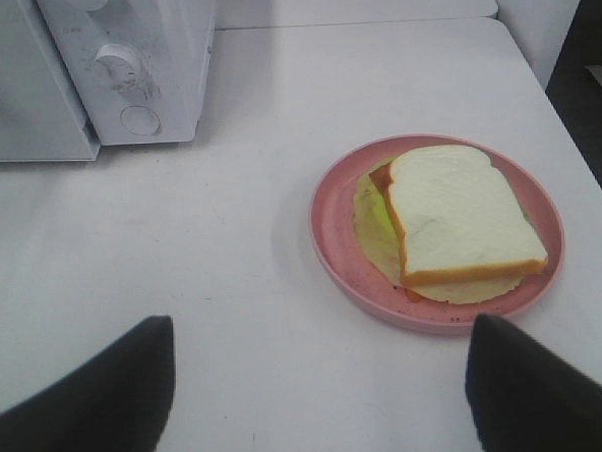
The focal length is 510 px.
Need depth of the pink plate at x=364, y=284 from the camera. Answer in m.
0.418

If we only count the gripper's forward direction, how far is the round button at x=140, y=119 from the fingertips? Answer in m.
0.396

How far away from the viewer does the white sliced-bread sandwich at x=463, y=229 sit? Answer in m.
0.398

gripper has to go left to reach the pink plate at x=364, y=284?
no

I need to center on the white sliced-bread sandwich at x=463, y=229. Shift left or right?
right

